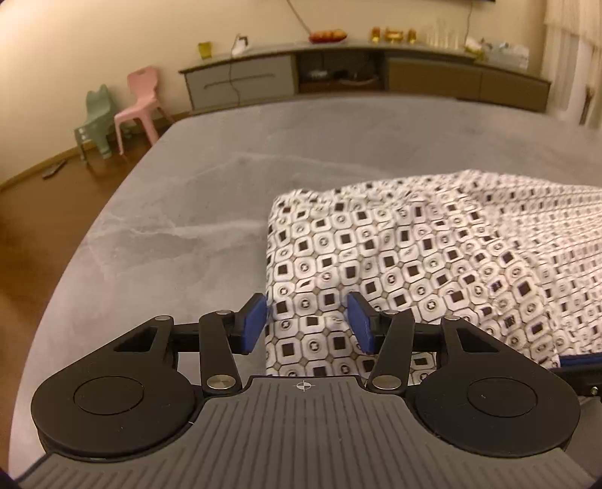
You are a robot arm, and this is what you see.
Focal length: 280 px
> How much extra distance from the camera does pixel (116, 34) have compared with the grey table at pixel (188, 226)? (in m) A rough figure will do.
1.0 m
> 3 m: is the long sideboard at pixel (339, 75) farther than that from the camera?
no
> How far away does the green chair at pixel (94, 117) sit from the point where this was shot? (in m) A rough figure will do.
1.6 m
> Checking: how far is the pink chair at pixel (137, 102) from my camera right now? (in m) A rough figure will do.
1.6 m
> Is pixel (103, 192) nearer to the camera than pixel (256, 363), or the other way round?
pixel (256, 363)
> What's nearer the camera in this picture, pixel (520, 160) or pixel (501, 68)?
pixel (520, 160)
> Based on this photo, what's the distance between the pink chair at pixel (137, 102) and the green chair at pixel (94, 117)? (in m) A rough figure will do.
0.4 m
